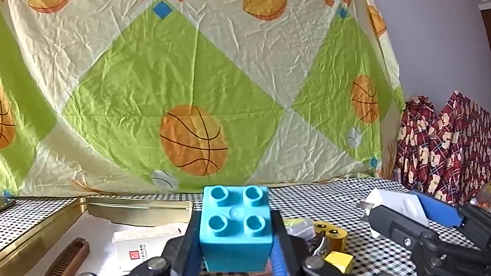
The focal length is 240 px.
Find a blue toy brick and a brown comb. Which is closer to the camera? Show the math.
Blue toy brick: at (236, 226), depth: about 9.9 cm
Brown comb: at (67, 264), depth: about 19.6 cm
Depths: 9.9 < 19.6
Closer to the camera: blue toy brick
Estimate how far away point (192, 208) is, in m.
0.344
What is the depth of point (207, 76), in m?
0.518
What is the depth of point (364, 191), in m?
0.570
